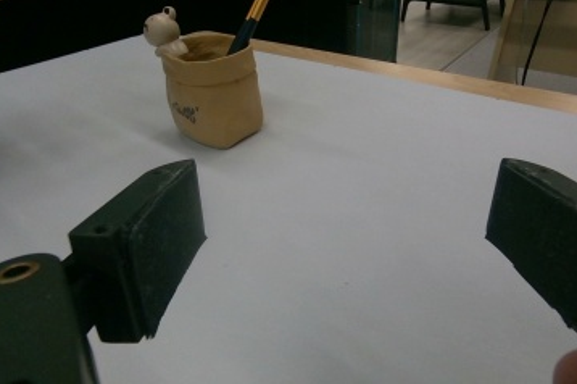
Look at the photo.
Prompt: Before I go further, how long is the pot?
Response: Looks like 4.2 inches.

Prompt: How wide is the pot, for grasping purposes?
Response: About 2.9 inches across.

